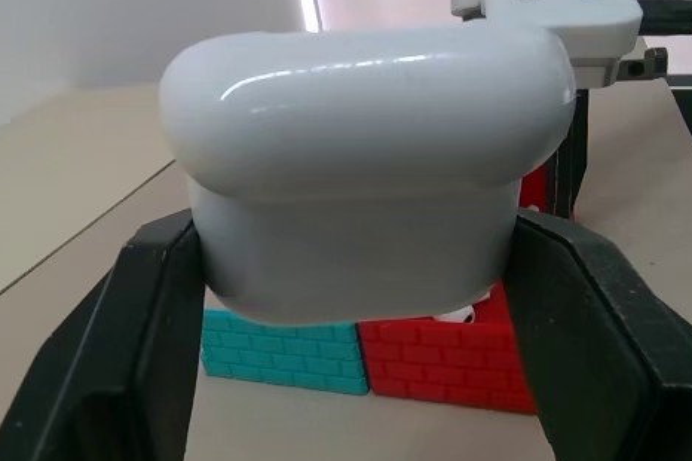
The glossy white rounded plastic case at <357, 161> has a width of 4.7cm.
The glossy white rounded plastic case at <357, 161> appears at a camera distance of 7.2cm.
